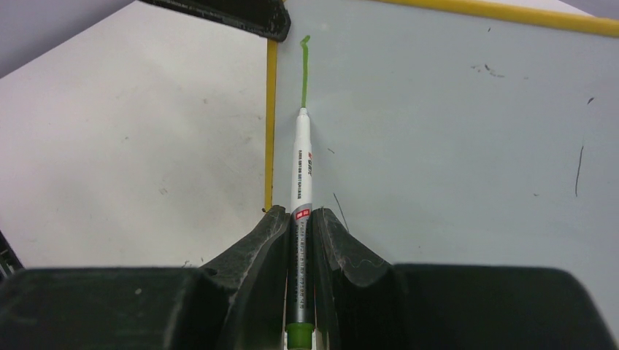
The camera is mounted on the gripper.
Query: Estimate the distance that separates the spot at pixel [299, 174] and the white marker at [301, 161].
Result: 0.9 centimetres
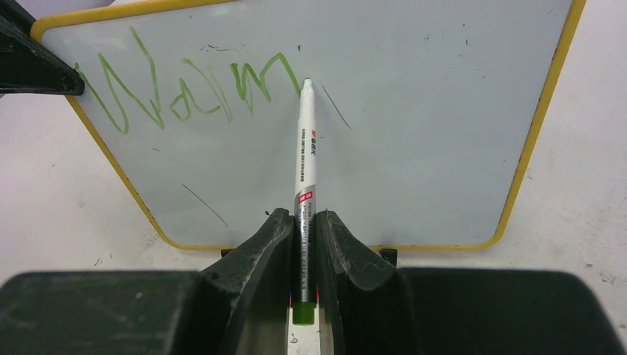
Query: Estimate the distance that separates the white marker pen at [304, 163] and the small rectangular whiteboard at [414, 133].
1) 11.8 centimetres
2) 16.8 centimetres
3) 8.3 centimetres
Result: 3)
